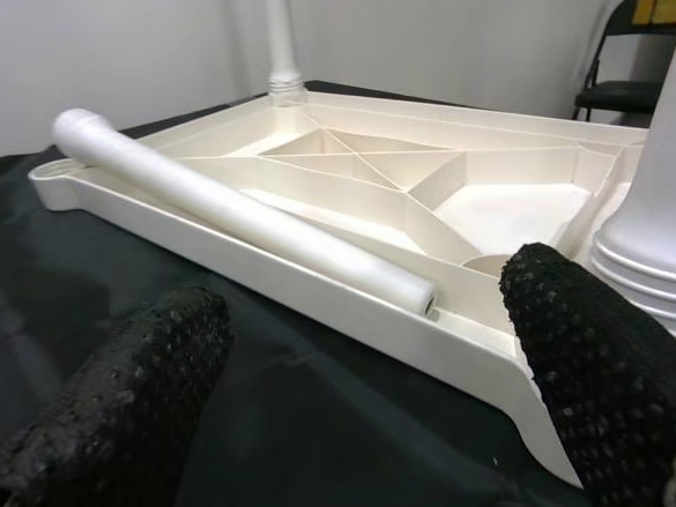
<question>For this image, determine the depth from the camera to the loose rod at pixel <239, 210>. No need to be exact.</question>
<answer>29cm.</answer>
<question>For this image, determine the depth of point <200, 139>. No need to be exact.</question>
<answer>48cm.</answer>
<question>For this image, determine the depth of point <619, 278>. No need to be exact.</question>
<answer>17cm.</answer>
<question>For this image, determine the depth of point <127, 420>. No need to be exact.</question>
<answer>6cm.</answer>
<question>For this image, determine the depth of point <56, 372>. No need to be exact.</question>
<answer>24cm.</answer>
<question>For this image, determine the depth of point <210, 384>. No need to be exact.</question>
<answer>9cm.</answer>
